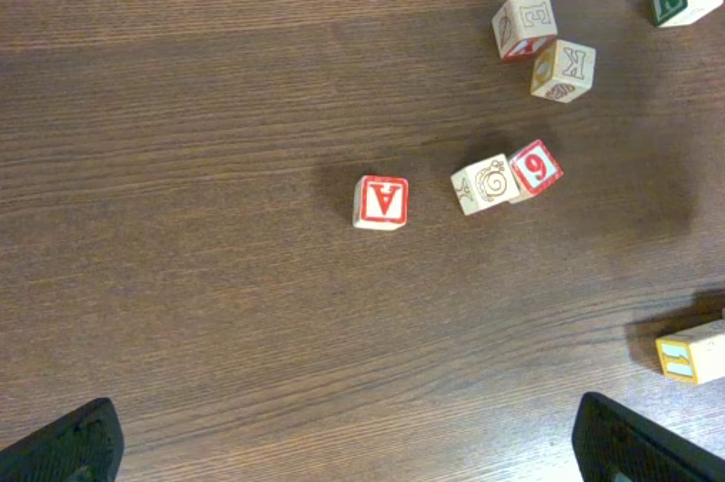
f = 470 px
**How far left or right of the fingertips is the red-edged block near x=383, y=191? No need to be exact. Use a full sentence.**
Measured left/right from the fingertips, the red-edged block near x=383, y=191 sits 21 mm right.

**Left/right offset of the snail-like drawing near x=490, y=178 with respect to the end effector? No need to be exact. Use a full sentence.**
To be in line with the snail-like drawing near x=490, y=178, the fingertips should slide 92 mm right.

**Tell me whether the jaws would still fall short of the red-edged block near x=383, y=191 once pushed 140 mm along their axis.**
Yep

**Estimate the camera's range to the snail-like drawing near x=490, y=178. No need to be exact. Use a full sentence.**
From where the picture was taken, the snail-like drawing near x=490, y=178 is about 306 mm away.

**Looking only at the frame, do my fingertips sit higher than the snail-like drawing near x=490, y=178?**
Nope.

